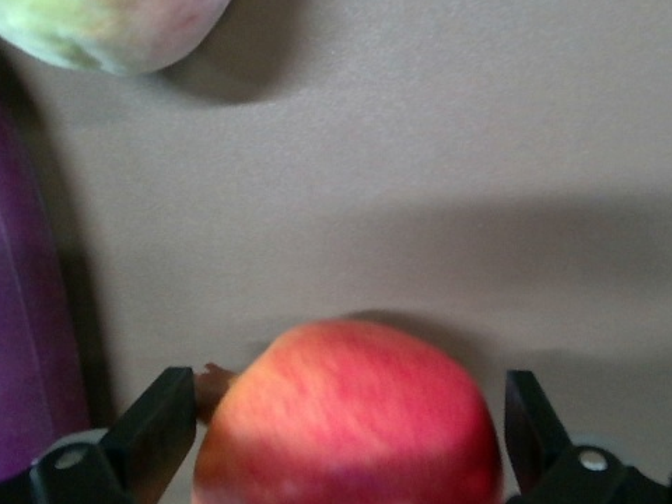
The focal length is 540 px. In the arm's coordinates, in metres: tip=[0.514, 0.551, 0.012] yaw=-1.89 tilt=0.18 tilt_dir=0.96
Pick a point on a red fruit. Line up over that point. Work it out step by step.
Red fruit: pixel (353, 429)
Spot straight below the gripper: (355, 384)
Offset right in the image ≈ 0.010 m
Offset up in the image ≈ 0.011 m (as if seen from straight overhead; perspective puts the point's pixel below the landing spot)
Image right, in the arm's axes = (cos(yaw), sin(yaw)) = (cos(-1.89), sin(-1.89)) = (-0.314, -0.949)
Image up, in the arm's axes = (-sin(yaw), cos(yaw)) = (0.949, -0.314)
Move = offset right * image right + offset up * image up = 0.010 * (-0.314, -0.949) + 0.011 * (0.949, -0.314) = (0.007, -0.013) m
Target = tip + move = (0.514, 0.551) + (0.007, -0.013) = (0.521, 0.538) m
Distance to move = sqrt(0.007^2 + (-0.013)^2) = 0.015 m
Already lined up (within 0.02 m)? 0.015 < 0.02, so yes
